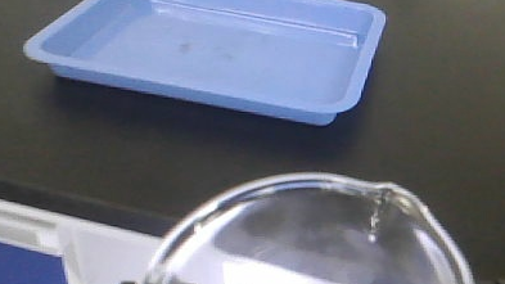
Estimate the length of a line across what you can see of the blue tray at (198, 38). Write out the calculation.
True size ≈ 32.8 cm
Edge pixels: (63, 14), (368, 69)
Size in the image = √((368 - 63)² + (69 - 14)²) = 310 px
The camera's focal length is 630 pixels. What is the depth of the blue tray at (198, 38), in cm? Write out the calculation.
Distance from the camera = focal length · true size / size in the image = 630 · 32.8 / 310 = 66.7 cm
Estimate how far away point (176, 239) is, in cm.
11.4
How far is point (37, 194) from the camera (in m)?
0.499
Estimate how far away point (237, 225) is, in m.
0.117
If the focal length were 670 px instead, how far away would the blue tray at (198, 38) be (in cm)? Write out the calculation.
Distance from the camera = focal length · true size / size in the image = 670 · 32.8 / 310 = 70.9 cm
